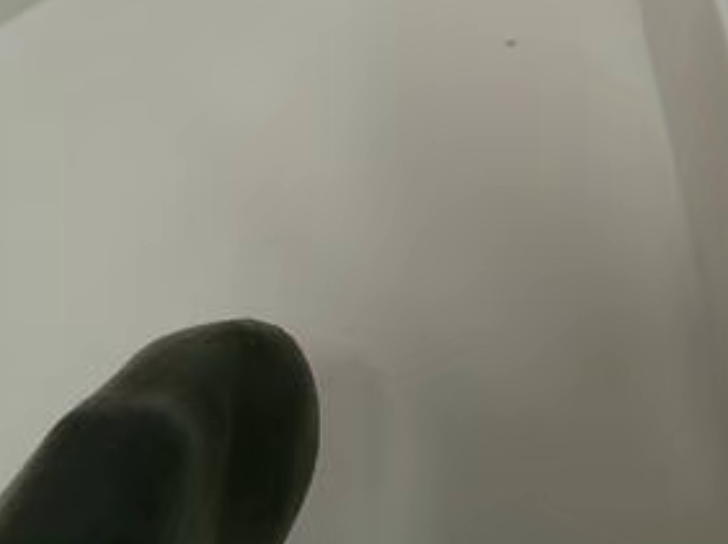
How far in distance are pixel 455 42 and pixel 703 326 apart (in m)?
0.060

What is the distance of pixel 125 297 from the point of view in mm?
139

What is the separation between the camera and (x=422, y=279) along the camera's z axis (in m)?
0.128

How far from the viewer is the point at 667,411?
0.359 feet

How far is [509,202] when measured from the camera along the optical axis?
0.428ft

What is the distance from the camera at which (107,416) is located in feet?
0.245

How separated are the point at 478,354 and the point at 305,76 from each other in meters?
0.055

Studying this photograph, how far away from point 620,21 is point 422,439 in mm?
63

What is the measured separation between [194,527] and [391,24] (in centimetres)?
10.0

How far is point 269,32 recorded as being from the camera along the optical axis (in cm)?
16.1

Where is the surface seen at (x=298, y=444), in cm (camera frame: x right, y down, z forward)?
(-0.6, 1.6, 9.8)

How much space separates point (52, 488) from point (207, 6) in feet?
0.371

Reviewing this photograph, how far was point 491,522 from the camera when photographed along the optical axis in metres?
0.111

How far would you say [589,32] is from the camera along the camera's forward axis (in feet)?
0.458

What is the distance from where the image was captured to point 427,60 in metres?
0.149

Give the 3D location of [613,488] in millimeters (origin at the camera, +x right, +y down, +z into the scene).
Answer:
(26, 23, 109)

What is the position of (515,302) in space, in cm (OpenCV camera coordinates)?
(1.8, 0.4, 12.3)

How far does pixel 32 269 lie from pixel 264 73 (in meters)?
0.043
